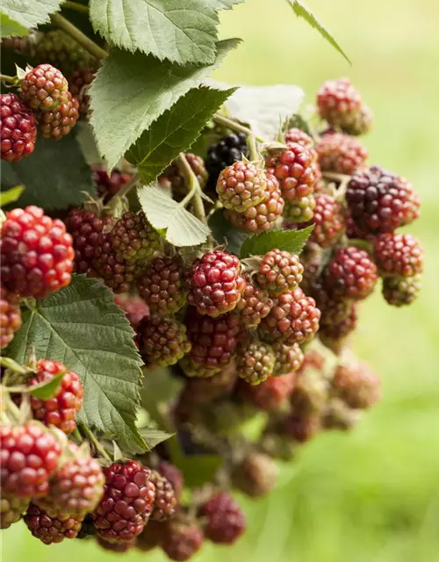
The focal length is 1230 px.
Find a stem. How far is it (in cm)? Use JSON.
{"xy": [192, 188], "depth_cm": 37.3}
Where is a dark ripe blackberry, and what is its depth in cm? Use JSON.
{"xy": [381, 200], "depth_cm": 40.1}
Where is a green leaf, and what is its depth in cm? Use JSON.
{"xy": [89, 354], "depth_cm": 34.7}
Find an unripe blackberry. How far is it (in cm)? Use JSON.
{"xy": [125, 502], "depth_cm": 34.9}
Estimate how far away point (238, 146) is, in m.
0.39
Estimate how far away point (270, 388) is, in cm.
48.1
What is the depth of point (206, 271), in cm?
34.6
